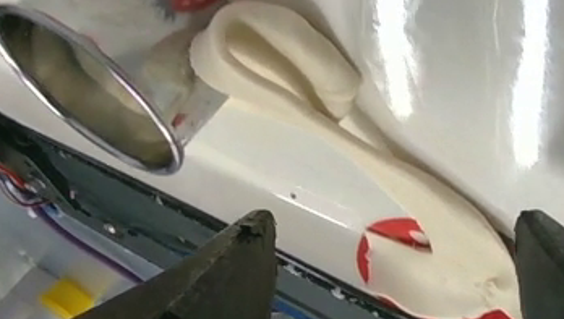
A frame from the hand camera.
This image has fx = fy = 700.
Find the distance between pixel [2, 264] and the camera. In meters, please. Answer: roughly 0.999 meters
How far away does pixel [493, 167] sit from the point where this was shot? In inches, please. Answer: roughly 6.6 inches
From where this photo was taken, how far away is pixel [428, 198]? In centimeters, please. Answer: roughly 19.0 centimeters
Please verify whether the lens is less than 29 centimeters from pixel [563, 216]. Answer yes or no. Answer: yes
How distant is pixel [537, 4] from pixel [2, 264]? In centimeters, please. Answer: roughly 98.3 centimeters
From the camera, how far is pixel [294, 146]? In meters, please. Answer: roughly 0.226 meters
